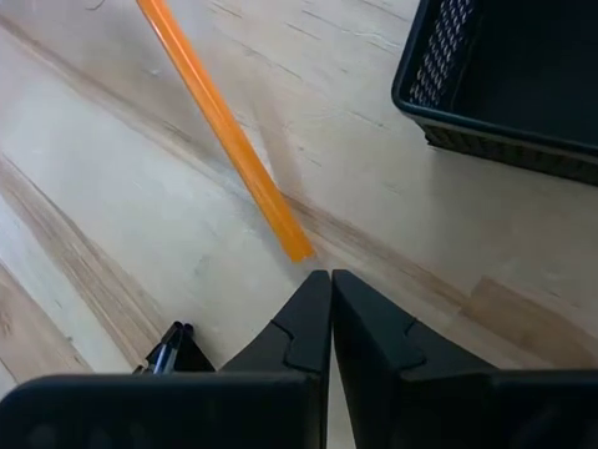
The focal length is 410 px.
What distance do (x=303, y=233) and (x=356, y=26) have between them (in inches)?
2.33

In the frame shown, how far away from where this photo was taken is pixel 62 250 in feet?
0.563

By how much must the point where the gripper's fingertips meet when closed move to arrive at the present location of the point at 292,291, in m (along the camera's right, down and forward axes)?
(-0.013, 0.001, 0.010)

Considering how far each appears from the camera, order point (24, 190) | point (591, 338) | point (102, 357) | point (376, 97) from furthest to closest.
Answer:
point (24, 190) > point (102, 357) > point (376, 97) > point (591, 338)

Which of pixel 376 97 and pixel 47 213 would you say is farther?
pixel 47 213

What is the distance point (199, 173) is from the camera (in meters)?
0.137

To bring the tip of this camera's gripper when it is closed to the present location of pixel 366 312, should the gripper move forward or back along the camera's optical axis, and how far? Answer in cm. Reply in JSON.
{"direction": "back", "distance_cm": 3.0}

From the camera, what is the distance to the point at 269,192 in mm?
117

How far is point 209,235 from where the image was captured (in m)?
0.134

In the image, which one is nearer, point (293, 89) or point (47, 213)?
point (293, 89)

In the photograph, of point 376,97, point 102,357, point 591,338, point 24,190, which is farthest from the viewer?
point 24,190

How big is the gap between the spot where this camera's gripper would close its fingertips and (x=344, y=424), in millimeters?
37

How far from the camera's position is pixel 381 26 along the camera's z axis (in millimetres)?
108

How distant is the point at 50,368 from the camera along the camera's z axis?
175mm

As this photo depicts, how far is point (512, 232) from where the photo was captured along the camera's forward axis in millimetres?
93

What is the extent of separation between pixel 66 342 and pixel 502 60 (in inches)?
7.31

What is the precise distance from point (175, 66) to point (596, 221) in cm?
13.3

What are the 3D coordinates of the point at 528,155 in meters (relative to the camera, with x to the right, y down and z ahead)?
(0.043, -0.013, 0.075)

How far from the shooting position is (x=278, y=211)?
11.5cm

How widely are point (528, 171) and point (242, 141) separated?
0.076 meters

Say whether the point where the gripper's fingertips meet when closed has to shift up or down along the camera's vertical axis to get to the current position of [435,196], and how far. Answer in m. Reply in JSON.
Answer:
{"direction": "up", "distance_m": 0.025}

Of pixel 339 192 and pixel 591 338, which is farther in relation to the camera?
pixel 339 192

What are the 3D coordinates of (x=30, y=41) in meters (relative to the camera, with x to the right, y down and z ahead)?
(-0.124, -0.084, 0.186)

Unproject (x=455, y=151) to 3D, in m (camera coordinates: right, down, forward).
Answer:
(0.037, -0.017, 0.096)

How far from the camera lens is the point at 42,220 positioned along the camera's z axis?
17.9cm

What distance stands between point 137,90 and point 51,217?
0.233ft
